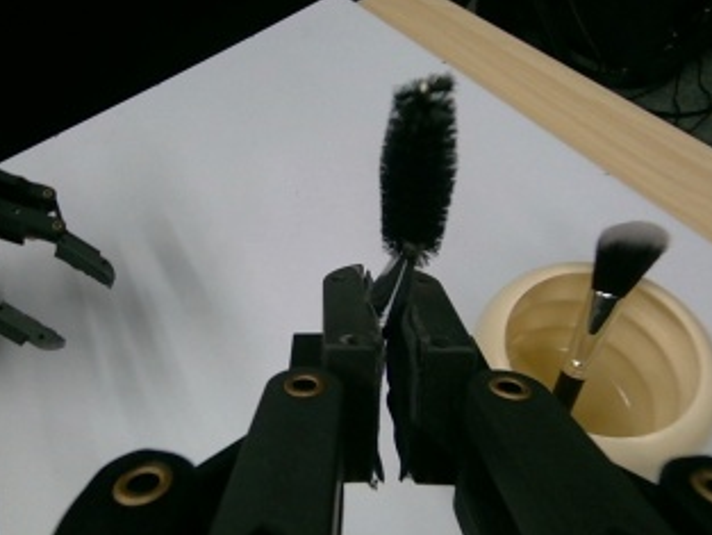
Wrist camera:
Query: The slim black bottle brush at (x=415, y=162) or the bare wooden strip at (x=576, y=112): which one is nearer the camera?
Result: Should be the slim black bottle brush.
Query: Say which is more distant from the camera: the makeup brush at (x=610, y=278) or the cream ribbed cup at (x=644, y=390).
Result: I think the cream ribbed cup.
Query: If you measured straight from the bare wooden strip at (x=576, y=112) to the makeup brush at (x=610, y=278) with a ruler, what would you get? Round it.
Result: ~29 centimeters
Query: Report the depth value at the spot at (x=37, y=126). Round it.
Result: The depth is 64 centimeters.
Query: Which is at less depth: the spot at (x=126, y=158) or the spot at (x=692, y=28)?
Result: The spot at (x=126, y=158) is in front.
Query: what is distance between the cream ribbed cup at (x=644, y=390) and the slim black bottle brush at (x=415, y=162)
Round it.
Result: It's about 24 centimeters.
